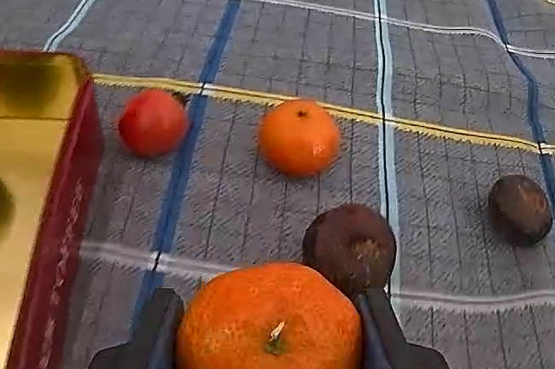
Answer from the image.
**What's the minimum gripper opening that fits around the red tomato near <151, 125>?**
3.3 cm

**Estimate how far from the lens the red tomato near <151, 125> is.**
24.9 cm

